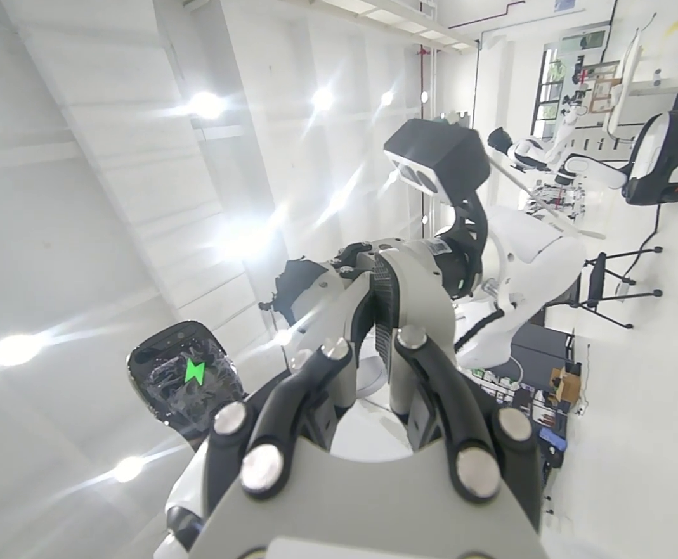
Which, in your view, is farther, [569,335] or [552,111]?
[552,111]

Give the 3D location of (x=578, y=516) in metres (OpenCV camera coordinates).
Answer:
(2.463, 2.425, 2.705)

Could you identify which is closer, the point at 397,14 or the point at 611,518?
the point at 611,518

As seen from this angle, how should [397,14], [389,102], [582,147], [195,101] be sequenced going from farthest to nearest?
[389,102] → [397,14] → [195,101] → [582,147]

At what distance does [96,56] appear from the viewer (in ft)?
12.835

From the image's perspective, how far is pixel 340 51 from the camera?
19.689 feet

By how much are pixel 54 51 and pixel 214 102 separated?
1.870 meters

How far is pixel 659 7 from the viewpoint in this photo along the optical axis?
9.049 feet

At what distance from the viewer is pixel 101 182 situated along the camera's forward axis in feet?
13.838

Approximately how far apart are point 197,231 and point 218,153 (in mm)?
1368

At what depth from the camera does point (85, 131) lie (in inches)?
157.49

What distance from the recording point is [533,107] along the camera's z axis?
6350 millimetres

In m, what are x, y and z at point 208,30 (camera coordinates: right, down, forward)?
(-2.101, -4.108, 4.802)

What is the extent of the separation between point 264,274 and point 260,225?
957 mm

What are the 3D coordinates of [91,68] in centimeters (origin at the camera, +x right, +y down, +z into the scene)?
(-310.3, -269.5, 390.9)

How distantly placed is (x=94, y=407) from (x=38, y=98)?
401.8 cm

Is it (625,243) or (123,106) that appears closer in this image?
(625,243)

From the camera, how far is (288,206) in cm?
580.4

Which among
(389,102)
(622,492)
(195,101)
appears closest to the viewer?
(622,492)

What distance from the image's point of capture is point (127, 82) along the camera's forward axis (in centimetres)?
415.9

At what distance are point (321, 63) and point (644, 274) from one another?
254.23 inches

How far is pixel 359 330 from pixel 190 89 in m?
6.199

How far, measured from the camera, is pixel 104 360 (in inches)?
176.78
